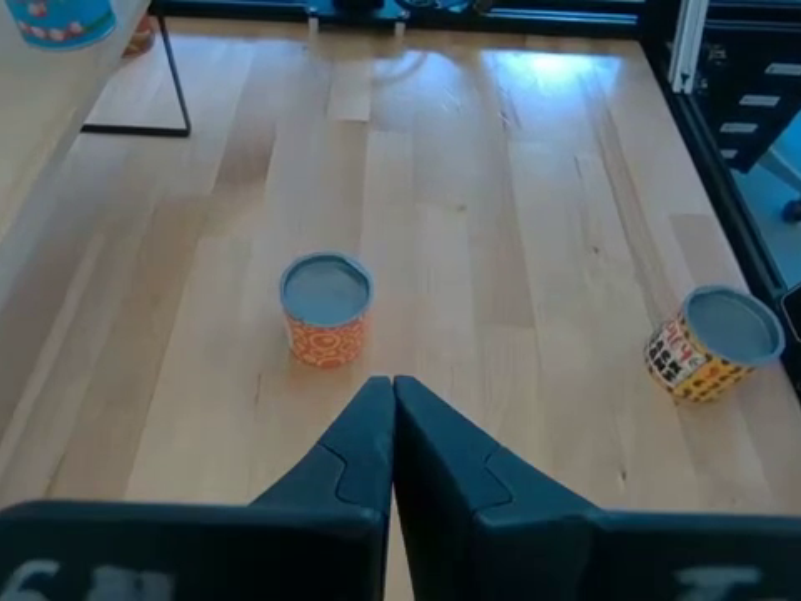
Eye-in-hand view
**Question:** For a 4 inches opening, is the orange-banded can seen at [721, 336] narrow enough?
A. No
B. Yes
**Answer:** B

